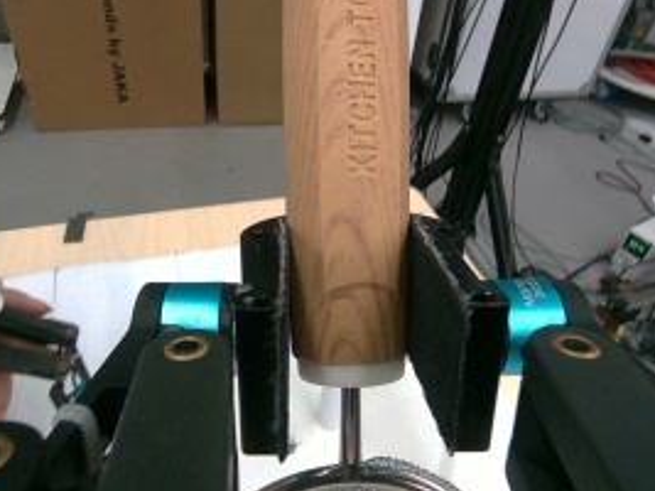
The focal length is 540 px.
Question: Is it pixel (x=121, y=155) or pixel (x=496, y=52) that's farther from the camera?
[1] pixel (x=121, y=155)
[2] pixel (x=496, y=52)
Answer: 1

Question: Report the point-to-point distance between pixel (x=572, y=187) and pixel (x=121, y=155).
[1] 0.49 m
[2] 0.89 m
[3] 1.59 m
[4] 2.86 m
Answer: 3

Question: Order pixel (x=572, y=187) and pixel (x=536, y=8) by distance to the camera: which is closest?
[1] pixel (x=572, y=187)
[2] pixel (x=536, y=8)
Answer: 2

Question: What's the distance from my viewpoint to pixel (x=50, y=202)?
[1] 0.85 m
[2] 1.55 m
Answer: 2

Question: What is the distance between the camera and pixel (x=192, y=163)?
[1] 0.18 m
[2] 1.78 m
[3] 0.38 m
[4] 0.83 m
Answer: 2

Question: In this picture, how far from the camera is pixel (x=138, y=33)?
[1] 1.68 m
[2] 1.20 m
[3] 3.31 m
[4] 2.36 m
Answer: 1

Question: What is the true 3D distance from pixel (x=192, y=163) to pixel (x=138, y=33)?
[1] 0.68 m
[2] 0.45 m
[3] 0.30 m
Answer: 2

